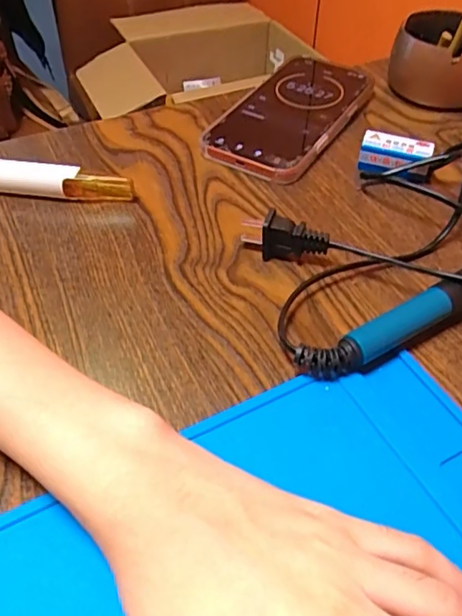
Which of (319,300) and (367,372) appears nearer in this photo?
(367,372)

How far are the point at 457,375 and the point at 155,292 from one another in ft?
0.56

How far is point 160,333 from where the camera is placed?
30.9 cm

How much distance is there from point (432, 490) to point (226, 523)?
0.10m

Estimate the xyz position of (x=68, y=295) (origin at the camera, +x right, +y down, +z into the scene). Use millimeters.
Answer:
(-93, -7, 328)

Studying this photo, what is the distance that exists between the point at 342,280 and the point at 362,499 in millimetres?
131

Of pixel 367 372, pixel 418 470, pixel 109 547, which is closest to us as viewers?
pixel 109 547

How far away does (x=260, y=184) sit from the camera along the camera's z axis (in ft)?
1.33

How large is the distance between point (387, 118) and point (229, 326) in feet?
0.87

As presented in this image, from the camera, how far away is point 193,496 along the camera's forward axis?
8.23 inches

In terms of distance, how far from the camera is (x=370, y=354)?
284 mm

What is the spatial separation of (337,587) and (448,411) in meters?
0.12

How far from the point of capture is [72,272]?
339 millimetres

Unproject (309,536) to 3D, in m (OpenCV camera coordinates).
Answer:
(0.028, 0.081, 0.206)

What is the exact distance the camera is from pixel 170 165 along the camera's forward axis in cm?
41.7

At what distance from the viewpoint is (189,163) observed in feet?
1.39

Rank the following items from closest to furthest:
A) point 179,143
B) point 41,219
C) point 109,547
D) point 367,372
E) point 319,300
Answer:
point 109,547, point 367,372, point 319,300, point 41,219, point 179,143

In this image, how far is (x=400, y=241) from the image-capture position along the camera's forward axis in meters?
0.36

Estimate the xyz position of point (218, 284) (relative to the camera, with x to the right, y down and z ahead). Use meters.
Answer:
(-0.008, -0.014, 0.336)

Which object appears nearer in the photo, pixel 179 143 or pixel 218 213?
pixel 218 213

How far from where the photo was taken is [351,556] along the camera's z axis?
0.20 m

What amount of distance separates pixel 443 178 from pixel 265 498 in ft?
0.94

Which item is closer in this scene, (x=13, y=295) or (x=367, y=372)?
(x=367, y=372)
